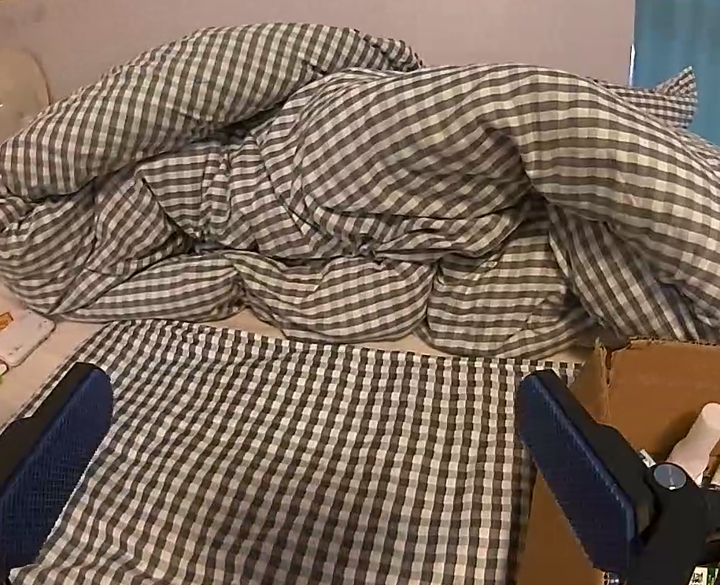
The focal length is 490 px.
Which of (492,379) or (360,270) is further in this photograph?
(360,270)

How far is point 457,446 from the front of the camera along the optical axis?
1.617ft

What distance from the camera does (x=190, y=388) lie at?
0.572 meters

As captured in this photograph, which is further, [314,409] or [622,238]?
[314,409]

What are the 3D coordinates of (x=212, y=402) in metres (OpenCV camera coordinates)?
(-0.173, 0.135, 0.552)

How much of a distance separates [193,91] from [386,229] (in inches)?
11.39

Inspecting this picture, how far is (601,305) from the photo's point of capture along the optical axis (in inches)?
18.76

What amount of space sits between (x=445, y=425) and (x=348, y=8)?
114.8 centimetres

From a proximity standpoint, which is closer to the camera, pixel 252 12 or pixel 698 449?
pixel 698 449

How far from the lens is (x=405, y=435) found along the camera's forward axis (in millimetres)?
508

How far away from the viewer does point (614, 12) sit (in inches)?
41.68

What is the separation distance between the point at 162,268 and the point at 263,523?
39.0 cm

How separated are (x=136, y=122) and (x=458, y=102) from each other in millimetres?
374

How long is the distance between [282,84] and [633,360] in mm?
521

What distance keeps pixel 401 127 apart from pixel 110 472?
48.3cm

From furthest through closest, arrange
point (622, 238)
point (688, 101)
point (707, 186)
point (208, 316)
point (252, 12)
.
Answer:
point (252, 12) > point (688, 101) > point (208, 316) > point (622, 238) > point (707, 186)

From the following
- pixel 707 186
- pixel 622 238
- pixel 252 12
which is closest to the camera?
pixel 707 186

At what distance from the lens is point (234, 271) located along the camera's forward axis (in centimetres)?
63.9

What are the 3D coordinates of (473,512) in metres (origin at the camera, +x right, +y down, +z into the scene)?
(0.109, 0.211, 0.421)

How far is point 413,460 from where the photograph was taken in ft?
1.579

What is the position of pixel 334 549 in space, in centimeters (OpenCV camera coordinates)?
(-1.9, 23.4, 39.8)

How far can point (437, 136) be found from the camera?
46.6cm

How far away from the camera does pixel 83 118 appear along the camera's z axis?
1.611 feet
